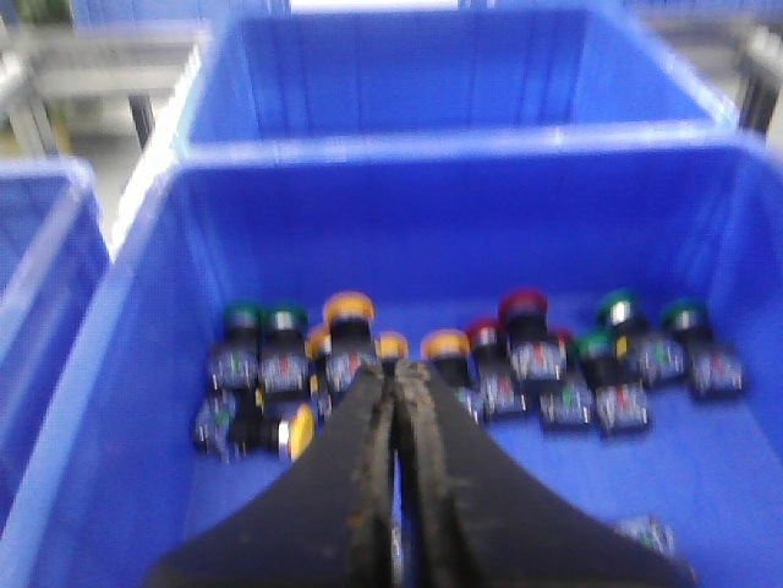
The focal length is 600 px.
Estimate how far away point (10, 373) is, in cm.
28.6
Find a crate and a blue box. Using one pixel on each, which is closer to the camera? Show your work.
Crate: at (567, 66), depth ≈ 72.0 cm
Blue box: at (433, 226), depth ≈ 46.1 cm
Comparison: 46.1 < 72.0
Closer to the camera: blue box
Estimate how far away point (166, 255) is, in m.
0.378
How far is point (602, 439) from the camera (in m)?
0.425
